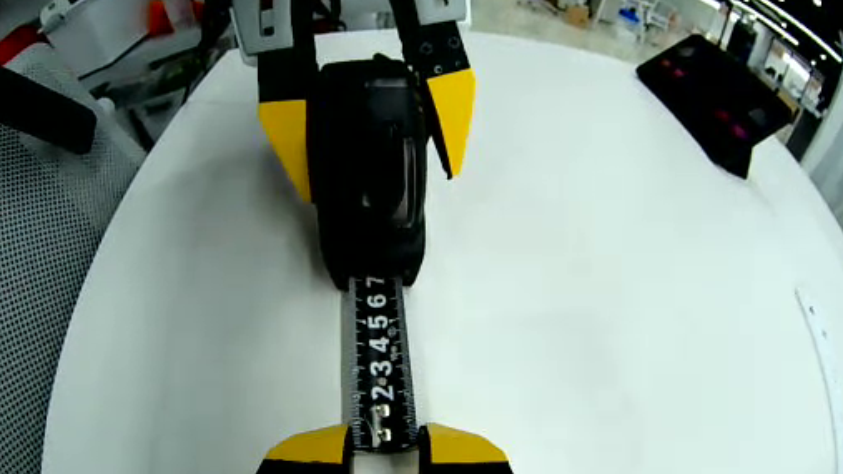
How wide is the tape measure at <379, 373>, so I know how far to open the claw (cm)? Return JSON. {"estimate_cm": 2.3}
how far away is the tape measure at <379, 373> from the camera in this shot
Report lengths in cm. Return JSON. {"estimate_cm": 12.8}
